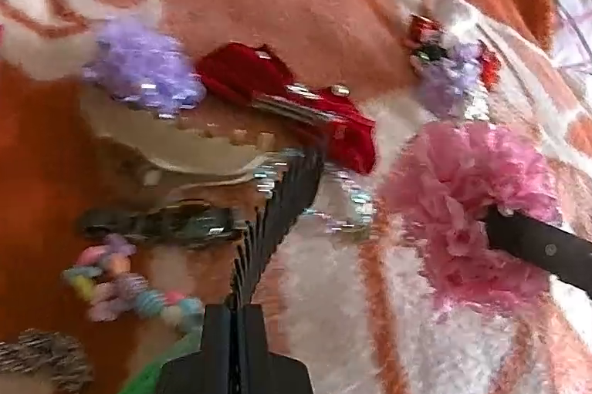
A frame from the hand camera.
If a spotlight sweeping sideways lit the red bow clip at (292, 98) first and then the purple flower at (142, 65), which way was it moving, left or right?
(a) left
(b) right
(a)
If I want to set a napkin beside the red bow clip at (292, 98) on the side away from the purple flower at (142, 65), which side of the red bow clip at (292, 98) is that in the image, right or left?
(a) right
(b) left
(a)
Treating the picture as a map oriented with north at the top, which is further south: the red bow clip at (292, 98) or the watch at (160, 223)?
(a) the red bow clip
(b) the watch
(b)
